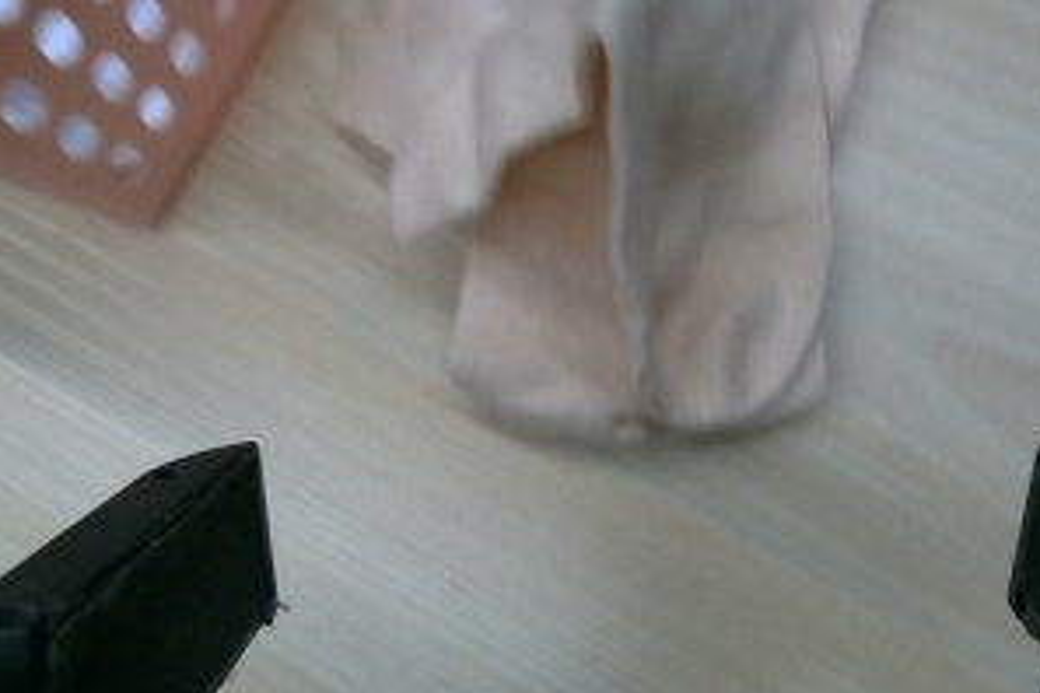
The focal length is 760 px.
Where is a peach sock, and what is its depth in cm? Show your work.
Pixel: (653, 225)
Endpoints: (393, 222), (831, 222)
Size in the image = 831 - 393 = 438 px
Physical size: about 10.7 cm
Depth = focal length * physical size / size in the image = 760 * 10.7 / 438 = 18.6 cm
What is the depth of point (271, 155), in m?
0.199
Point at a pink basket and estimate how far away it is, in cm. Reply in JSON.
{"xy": [92, 96], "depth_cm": 16.0}
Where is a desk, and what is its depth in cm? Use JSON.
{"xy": [530, 666], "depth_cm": 18.5}
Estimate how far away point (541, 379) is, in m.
0.187
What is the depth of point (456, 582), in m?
0.188
